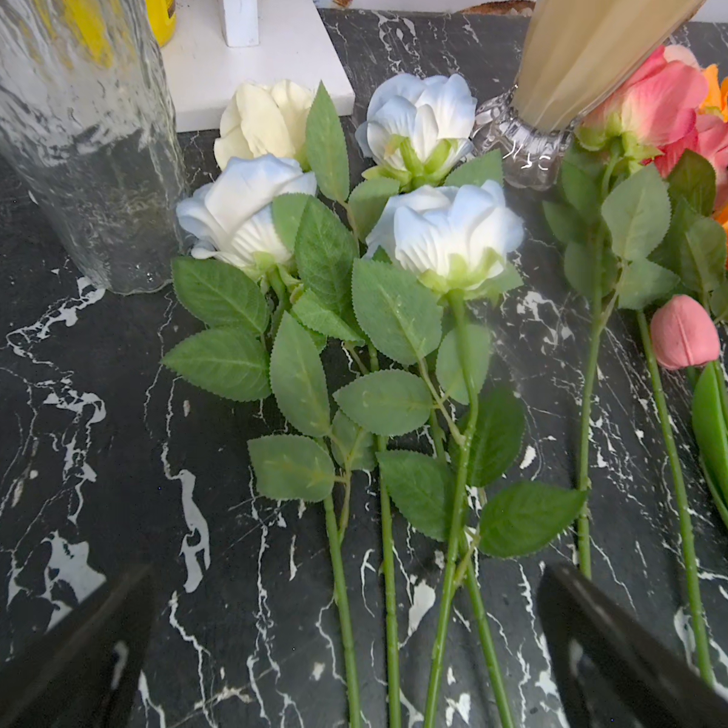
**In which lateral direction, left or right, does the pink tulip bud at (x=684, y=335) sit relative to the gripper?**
Right.

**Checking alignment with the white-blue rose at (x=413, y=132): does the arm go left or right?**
Right.

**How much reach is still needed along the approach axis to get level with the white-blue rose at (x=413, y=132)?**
23.4 cm.

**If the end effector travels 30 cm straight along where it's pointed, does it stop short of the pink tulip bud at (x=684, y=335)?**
No.

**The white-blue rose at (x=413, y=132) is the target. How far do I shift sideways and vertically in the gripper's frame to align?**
Right: 4.1 cm / up: 9.0 cm.

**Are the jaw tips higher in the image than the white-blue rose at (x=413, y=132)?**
No.

